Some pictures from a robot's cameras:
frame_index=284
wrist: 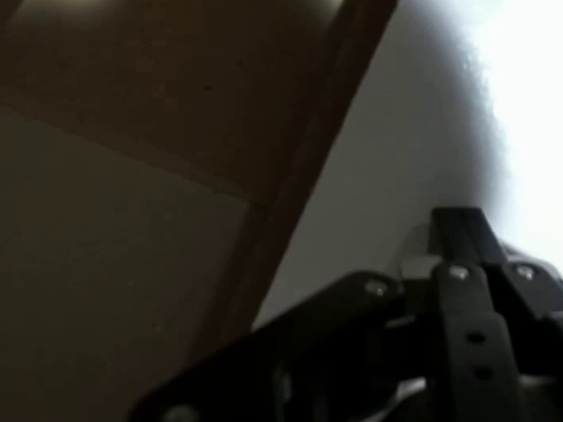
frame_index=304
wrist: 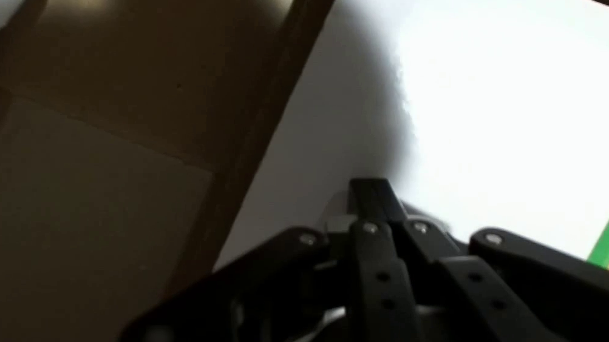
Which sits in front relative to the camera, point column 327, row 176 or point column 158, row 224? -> point column 327, row 176
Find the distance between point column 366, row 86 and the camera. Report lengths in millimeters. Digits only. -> 167
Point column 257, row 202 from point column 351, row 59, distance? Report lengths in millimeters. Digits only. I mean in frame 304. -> 65
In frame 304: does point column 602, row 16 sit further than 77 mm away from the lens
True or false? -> True
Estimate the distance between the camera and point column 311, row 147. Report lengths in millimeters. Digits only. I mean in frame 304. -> 169
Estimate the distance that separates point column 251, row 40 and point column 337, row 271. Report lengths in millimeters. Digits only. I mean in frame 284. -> 97
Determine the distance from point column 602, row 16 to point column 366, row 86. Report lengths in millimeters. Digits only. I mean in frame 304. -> 91
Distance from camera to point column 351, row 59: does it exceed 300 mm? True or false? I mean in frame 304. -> False
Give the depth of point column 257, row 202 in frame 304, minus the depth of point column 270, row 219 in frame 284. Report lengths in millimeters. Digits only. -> -64
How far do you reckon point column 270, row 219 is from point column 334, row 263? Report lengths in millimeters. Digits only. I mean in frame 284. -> 68
